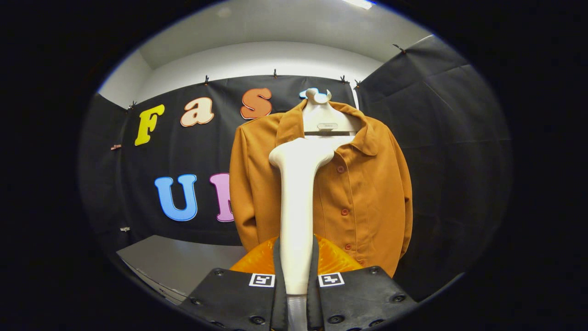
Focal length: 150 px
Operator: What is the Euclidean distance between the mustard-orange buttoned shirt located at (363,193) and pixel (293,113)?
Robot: Around 24.5 cm.
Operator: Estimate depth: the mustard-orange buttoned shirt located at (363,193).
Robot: Around 29.4 cm.
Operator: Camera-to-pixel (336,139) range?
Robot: Around 30.4 cm.
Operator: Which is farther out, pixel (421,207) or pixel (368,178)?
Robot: Pixel (421,207).
